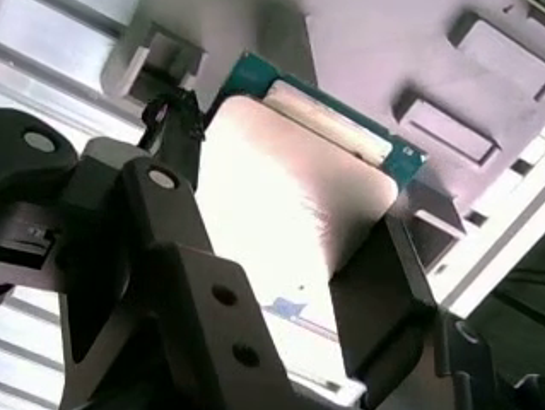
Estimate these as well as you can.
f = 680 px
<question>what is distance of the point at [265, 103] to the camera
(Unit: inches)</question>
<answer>roughly 5.3 in</answer>
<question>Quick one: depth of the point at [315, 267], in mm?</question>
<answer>roughly 158 mm</answer>
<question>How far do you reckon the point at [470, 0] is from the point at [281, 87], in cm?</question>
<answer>roughly 24.1 cm</answer>
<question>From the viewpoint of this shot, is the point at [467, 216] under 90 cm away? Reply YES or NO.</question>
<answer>YES</answer>
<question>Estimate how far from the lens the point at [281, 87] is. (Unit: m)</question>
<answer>roughly 0.134 m</answer>
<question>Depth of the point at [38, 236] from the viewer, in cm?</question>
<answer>roughly 10.4 cm</answer>
